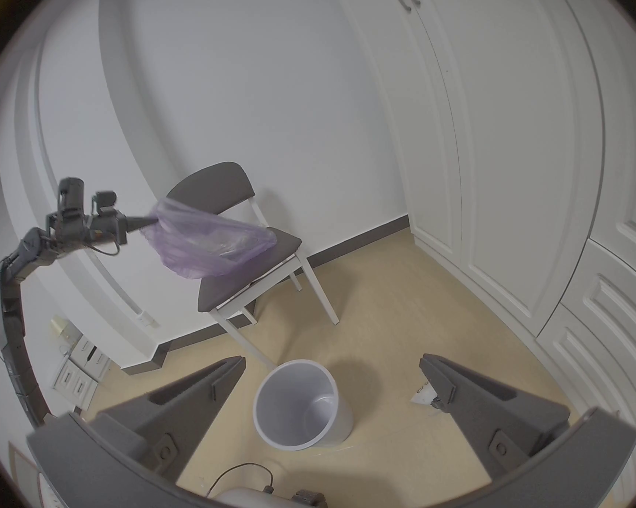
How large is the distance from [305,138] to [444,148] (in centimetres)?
67.9

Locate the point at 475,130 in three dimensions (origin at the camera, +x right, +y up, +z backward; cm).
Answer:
(39.6, 32.4, -34.2)

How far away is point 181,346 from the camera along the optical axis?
1057 millimetres

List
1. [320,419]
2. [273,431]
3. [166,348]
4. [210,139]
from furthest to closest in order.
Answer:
[166,348] → [210,139] → [320,419] → [273,431]

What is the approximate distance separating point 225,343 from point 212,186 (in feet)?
2.74

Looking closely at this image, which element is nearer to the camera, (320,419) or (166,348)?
(320,419)

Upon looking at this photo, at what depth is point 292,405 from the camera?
0.49 meters

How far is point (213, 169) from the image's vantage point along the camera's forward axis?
73.3 centimetres

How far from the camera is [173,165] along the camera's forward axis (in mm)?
841

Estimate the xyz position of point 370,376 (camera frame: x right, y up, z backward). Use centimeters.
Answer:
(17.5, -41.9, -56.1)

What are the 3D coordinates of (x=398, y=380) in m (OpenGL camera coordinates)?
(0.258, -0.411, -0.510)

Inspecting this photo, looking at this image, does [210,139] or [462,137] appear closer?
[462,137]

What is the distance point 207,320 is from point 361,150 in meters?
1.29

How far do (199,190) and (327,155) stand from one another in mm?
656

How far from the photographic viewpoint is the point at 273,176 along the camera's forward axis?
3.190ft

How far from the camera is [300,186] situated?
1.02 metres

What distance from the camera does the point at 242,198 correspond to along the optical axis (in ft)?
2.69

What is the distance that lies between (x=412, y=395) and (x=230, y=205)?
1003 millimetres

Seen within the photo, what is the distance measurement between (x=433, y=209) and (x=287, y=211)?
0.75 m

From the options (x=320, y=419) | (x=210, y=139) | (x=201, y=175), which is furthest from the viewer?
(x=210, y=139)

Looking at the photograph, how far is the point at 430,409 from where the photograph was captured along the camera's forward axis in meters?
0.39

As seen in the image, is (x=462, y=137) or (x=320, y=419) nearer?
(x=462, y=137)

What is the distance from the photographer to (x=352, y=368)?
2.008 ft
